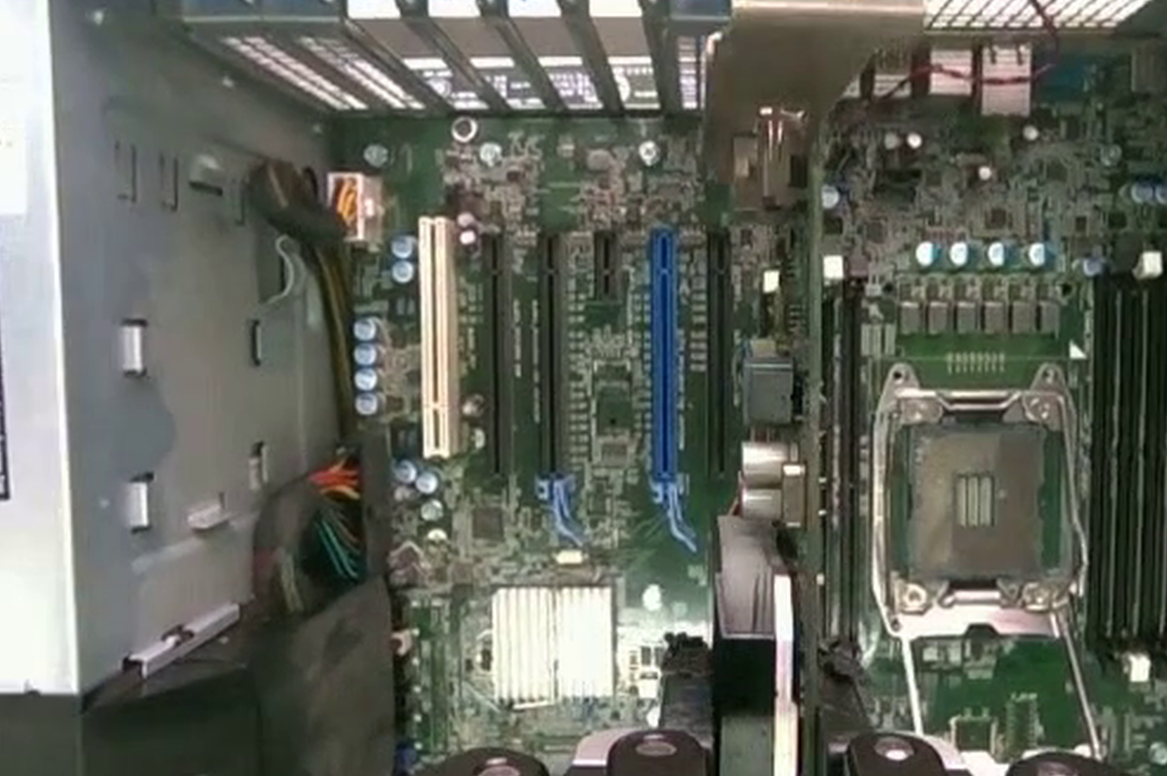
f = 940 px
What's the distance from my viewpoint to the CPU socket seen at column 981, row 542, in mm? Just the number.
349
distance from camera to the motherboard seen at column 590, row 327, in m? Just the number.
0.345
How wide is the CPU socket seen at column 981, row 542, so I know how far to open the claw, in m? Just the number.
0.077
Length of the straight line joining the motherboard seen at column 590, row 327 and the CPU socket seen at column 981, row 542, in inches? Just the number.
6.5
